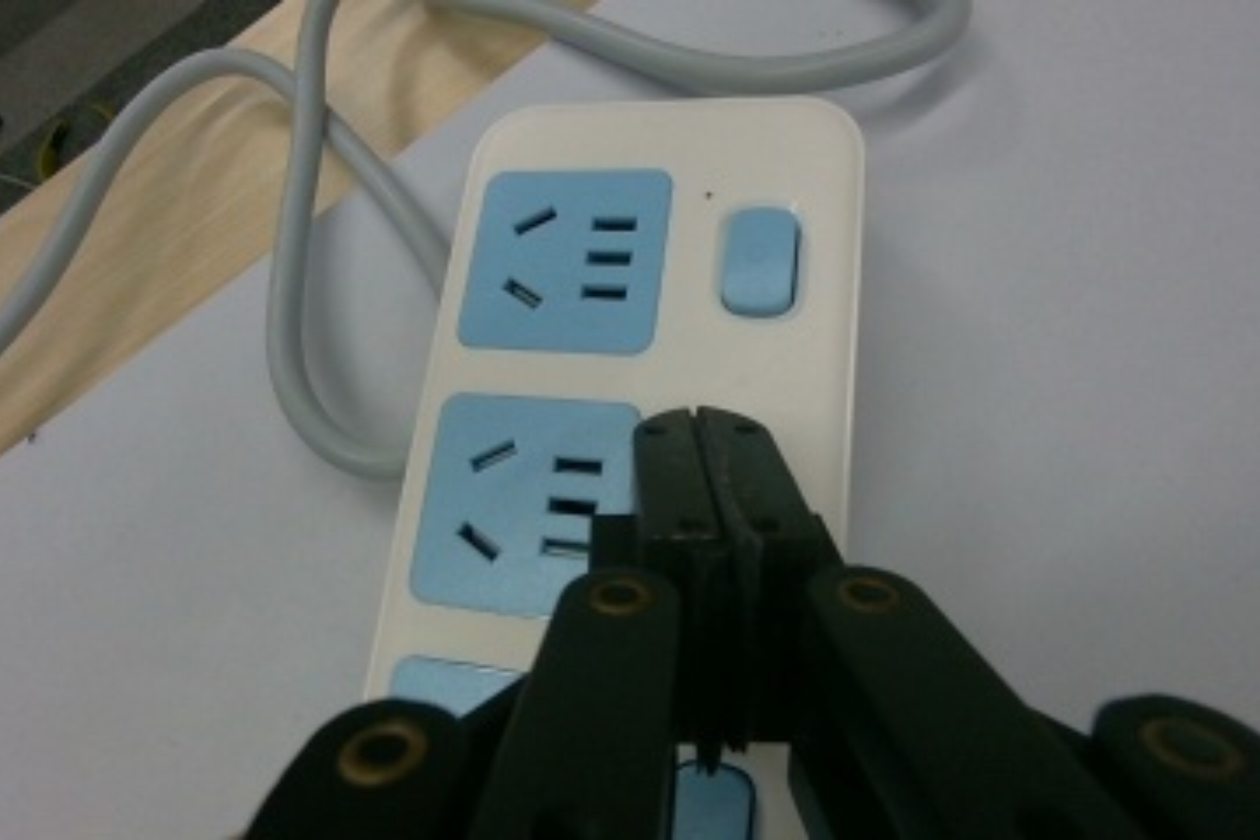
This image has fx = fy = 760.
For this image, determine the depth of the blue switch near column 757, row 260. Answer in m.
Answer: ~0.121 metres
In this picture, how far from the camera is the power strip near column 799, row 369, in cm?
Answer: ~11.6 centimetres
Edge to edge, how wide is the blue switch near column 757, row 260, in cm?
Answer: ~1.2 centimetres
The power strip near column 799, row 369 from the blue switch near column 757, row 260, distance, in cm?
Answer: ~1.9 centimetres
